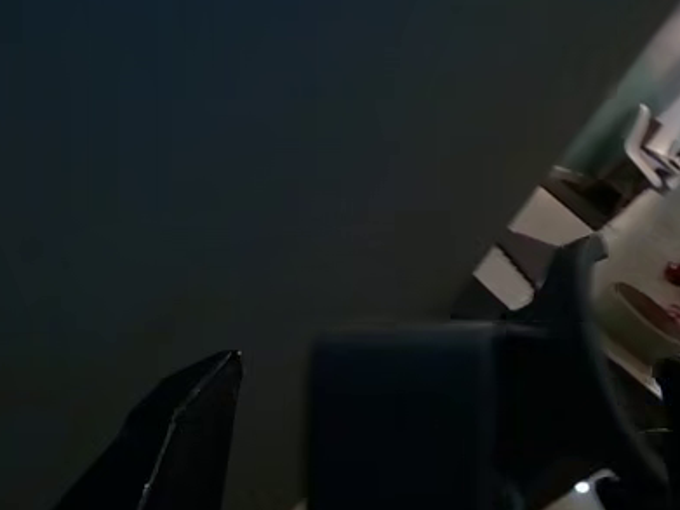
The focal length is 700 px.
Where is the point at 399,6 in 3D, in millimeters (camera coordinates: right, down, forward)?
(24, -99, 282)

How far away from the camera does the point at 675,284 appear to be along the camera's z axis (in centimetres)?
95.2

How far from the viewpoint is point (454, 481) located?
0.315 feet

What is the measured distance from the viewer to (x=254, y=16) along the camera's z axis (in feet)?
0.78

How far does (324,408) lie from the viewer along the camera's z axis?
0.10 meters

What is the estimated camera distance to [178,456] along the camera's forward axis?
0.271 ft

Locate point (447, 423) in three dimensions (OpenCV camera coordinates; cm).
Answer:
(1.6, 2.4, 9.8)

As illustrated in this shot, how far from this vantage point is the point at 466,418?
0.10m

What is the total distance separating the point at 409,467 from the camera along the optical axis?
0.10 m

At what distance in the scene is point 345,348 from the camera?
103 millimetres

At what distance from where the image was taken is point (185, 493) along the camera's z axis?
85 millimetres

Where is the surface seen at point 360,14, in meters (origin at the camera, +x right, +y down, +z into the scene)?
(0.008, -0.092, 0.272)
